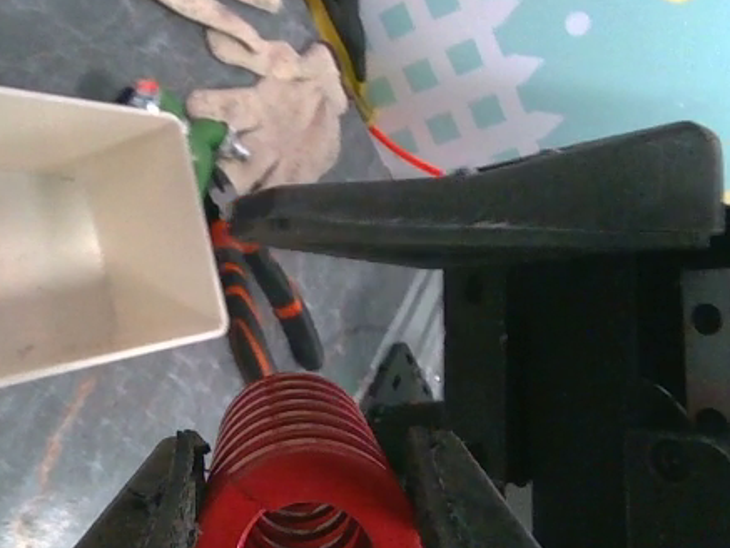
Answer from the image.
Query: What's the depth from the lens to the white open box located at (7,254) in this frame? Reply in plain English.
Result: Its depth is about 29 cm.
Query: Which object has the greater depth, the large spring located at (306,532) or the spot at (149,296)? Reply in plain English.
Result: It's the spot at (149,296).
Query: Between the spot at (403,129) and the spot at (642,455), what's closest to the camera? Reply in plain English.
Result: The spot at (642,455), it seems.
